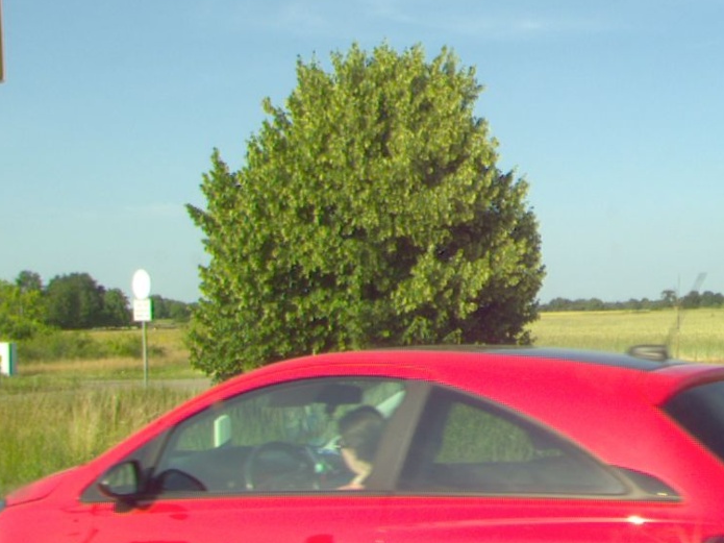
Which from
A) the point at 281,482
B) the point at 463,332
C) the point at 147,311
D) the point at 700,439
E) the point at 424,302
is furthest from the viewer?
the point at 147,311

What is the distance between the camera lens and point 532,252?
20.3m

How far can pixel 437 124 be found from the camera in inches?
786

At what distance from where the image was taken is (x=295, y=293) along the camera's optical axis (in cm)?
2000

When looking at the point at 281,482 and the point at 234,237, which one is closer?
the point at 281,482

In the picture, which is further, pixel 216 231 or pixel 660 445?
pixel 216 231

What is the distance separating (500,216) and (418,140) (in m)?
2.36

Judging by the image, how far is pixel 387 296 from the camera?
19.4 metres

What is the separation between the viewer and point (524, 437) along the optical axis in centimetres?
293

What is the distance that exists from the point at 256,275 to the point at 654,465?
670 inches

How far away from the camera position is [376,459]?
366 cm

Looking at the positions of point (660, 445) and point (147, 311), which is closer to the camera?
point (660, 445)

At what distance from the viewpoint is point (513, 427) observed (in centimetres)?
296

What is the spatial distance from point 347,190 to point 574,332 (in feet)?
183

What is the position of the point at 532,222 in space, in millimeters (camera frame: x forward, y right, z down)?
(20424, 3449, -956)

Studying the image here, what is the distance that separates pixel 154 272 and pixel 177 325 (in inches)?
1931

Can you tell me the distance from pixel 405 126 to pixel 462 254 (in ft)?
8.51

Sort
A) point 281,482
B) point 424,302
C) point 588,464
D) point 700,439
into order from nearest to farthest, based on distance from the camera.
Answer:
1. point 700,439
2. point 588,464
3. point 281,482
4. point 424,302

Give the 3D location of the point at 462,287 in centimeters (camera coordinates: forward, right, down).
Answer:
(1890, 188, 27)

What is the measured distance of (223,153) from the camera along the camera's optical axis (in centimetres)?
2047

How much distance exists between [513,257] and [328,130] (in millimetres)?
4073

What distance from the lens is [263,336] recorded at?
1939 centimetres

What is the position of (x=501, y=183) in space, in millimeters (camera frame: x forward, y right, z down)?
(20395, 2797, -1690)
